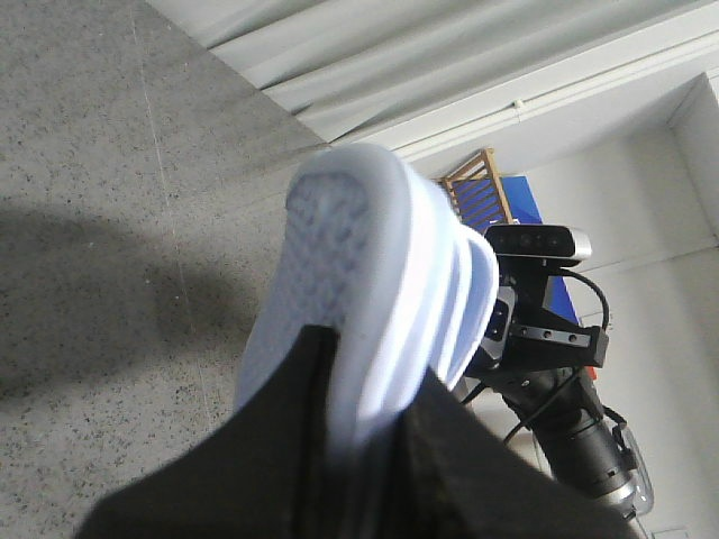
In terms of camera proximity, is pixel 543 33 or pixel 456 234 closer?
pixel 456 234

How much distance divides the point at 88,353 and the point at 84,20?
0.926ft

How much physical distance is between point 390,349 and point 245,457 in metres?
0.031

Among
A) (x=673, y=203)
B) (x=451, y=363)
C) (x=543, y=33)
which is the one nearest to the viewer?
(x=451, y=363)

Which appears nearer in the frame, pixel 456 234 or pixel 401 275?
pixel 401 275

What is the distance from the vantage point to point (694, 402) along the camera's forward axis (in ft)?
4.732

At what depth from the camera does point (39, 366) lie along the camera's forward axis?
12.43 inches

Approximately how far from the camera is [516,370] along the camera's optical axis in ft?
1.179

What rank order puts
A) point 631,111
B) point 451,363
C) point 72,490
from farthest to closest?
point 631,111
point 72,490
point 451,363

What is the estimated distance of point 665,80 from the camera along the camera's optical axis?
1.189 meters

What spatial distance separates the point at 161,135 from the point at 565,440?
17.31 inches

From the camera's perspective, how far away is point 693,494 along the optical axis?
4.634 ft

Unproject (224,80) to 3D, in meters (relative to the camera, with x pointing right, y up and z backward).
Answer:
(-0.168, 0.203, -0.684)

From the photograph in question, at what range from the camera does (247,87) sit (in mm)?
748

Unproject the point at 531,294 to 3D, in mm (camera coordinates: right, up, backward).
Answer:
(121, -35, -388)

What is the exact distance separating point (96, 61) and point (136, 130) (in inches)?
2.43

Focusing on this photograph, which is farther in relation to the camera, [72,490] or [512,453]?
[72,490]

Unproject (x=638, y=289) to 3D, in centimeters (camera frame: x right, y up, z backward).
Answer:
(76.4, -12.2, -152.5)

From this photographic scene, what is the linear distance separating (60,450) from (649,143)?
5.435 ft

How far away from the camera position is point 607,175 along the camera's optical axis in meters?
1.603

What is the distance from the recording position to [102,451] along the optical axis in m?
0.336

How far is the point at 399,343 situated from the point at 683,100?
155.5 cm

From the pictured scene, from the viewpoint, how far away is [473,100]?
1.037 meters
